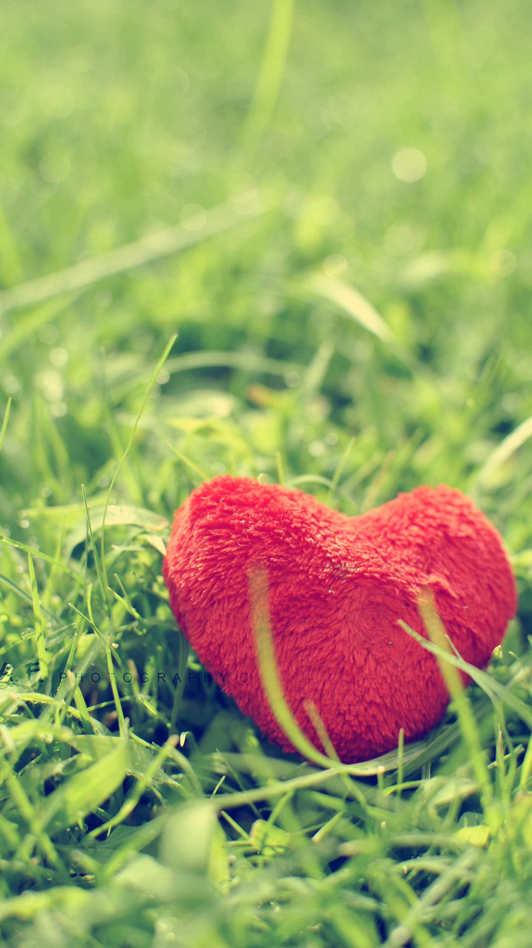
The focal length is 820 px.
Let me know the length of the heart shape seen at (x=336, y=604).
~7.6 centimeters
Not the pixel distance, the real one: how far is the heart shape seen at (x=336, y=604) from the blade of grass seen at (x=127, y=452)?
~6.5 centimeters
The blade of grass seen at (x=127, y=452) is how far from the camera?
~20.6 centimeters
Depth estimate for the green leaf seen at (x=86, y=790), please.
~16.8 centimeters
